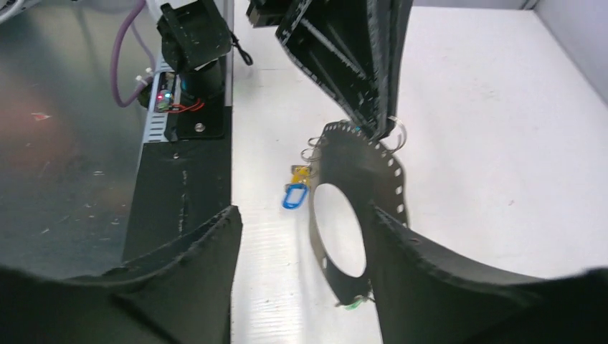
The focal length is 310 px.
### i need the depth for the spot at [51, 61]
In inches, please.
approximately 19.8 inches

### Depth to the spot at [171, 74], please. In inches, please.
approximately 20.2 inches

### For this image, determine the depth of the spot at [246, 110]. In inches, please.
approximately 19.3 inches

